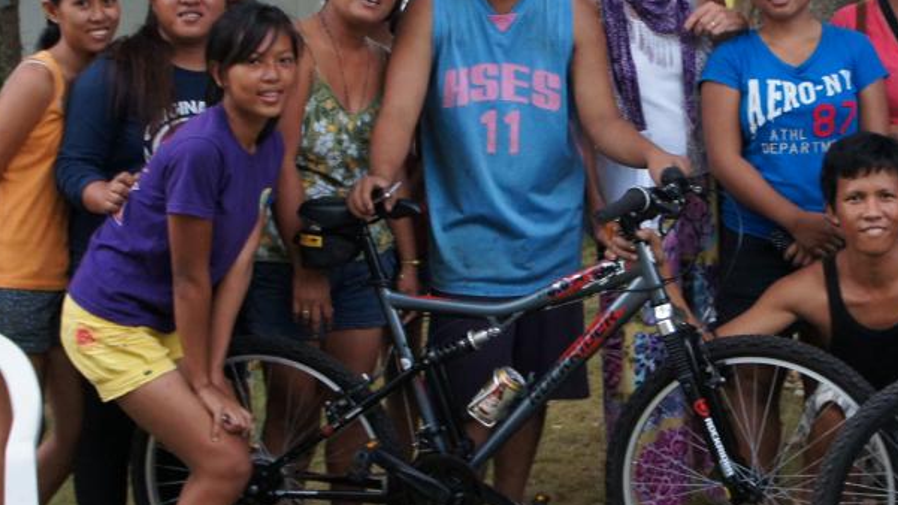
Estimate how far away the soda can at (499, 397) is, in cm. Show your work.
Edge pixels: (517, 371), (476, 422)
True span: about 16.9 cm
Apparent span = sqrt((517 - 476)^2 + (422 - 371)^2) = 65 px
Focal length: about 1660 px
Depth = focal length * true span / apparent span = 1660 * 16.9 / 65 = 431.6 cm
